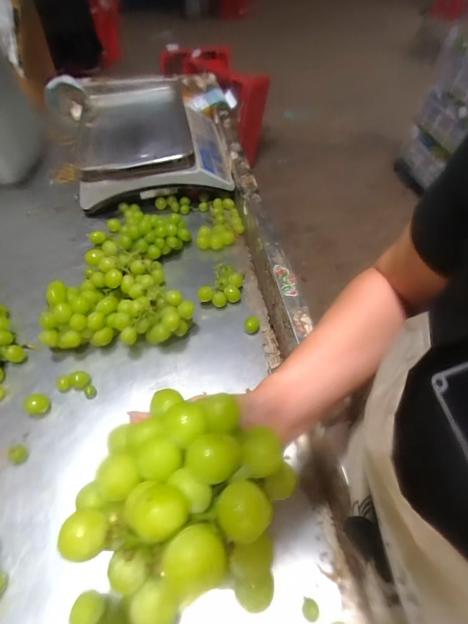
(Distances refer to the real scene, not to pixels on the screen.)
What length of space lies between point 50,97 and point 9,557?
1006 mm

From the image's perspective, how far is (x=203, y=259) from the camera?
2.289ft

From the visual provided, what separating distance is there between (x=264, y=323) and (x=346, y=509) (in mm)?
296

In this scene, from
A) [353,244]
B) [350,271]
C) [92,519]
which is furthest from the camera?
[353,244]

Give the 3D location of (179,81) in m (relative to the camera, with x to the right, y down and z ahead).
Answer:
(-0.146, -0.619, 0.925)

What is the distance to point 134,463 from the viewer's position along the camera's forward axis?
0.199m

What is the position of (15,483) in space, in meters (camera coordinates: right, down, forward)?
(-0.268, 0.211, 0.424)

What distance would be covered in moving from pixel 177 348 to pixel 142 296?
0.334ft

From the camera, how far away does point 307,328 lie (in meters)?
0.482

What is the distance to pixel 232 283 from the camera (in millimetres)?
616

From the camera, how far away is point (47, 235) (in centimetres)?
69.4

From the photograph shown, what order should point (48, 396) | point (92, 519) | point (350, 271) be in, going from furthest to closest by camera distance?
point (350, 271) → point (48, 396) → point (92, 519)

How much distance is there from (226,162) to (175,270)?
0.288m

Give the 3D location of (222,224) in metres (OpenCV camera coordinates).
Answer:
(-0.025, -0.183, 0.718)

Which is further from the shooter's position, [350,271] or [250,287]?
[350,271]

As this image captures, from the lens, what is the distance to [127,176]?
0.680 m

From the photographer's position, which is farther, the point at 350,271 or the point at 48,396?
the point at 350,271

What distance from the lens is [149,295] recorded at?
21.56 inches

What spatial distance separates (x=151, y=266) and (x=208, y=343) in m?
0.169

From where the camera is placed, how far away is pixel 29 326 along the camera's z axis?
0.635 m

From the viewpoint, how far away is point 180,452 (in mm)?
200

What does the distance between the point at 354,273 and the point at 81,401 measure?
1.565 metres
